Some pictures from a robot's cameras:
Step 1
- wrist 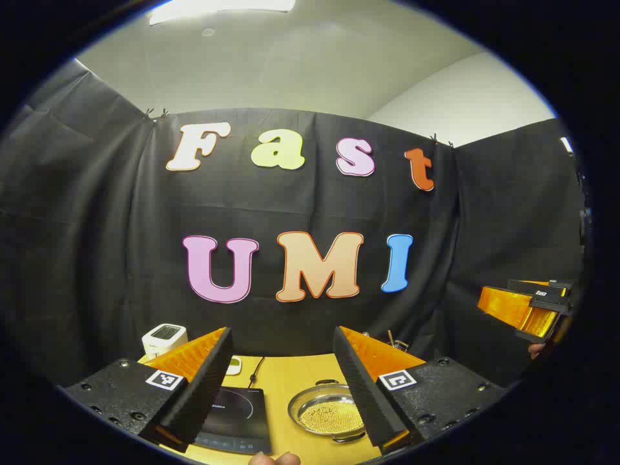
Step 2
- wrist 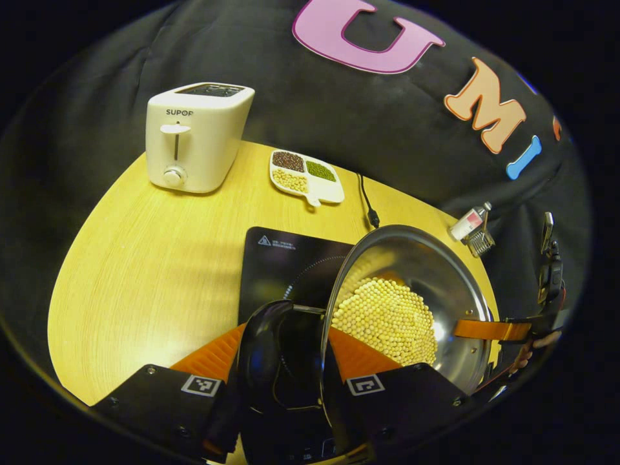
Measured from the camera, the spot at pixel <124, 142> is 301 millimeters away.
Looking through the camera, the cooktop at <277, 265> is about 210 millimeters away.
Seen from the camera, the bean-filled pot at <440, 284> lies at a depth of 227 millimeters.
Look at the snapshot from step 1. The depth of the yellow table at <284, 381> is 564 millimeters.
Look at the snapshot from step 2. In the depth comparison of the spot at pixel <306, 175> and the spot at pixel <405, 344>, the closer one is the spot at pixel <405, 344>.
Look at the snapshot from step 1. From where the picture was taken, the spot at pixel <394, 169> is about 884 millimeters away.
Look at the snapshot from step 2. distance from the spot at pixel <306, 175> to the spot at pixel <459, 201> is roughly 605 millimeters
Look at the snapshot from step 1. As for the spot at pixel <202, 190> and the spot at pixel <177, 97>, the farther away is the spot at pixel <177, 97>.
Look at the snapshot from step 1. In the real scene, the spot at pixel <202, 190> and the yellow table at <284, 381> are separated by 907 millimeters, point to point.
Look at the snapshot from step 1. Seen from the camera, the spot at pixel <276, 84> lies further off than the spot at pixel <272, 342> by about 517 millimeters.
